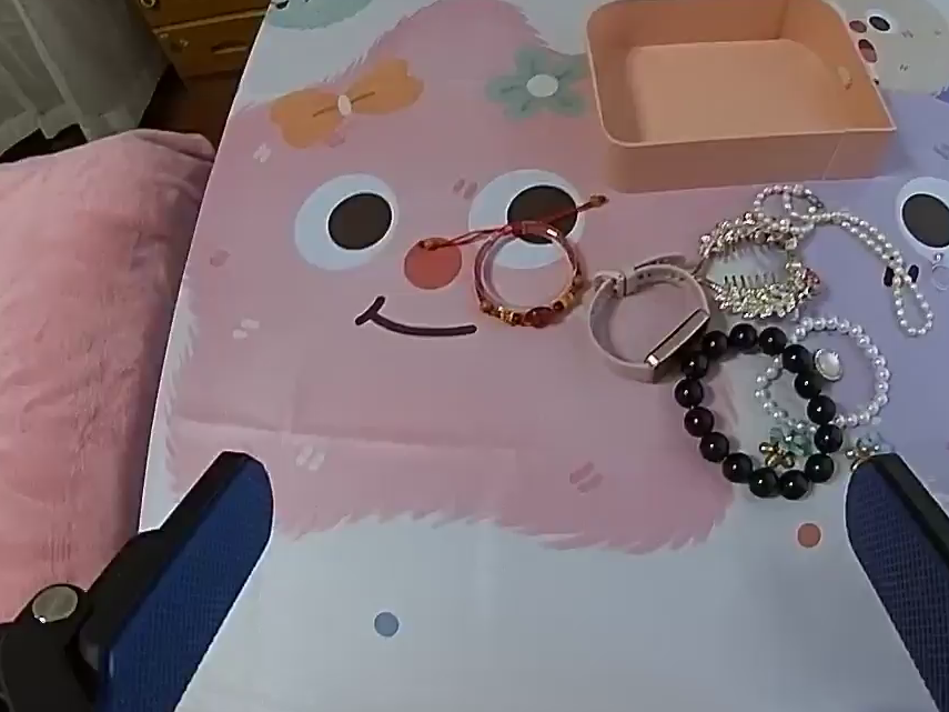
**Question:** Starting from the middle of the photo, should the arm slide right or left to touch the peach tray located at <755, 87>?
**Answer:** Right

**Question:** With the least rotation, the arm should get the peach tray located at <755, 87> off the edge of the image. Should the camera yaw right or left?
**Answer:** Left

